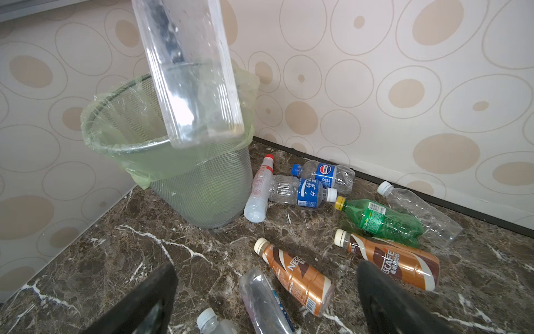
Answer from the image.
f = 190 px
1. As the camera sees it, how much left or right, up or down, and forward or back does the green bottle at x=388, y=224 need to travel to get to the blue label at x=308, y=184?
Left by 0.141 meters, then up by 0.066 meters, then forward by 0.068 meters.
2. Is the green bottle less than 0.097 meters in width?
Yes.
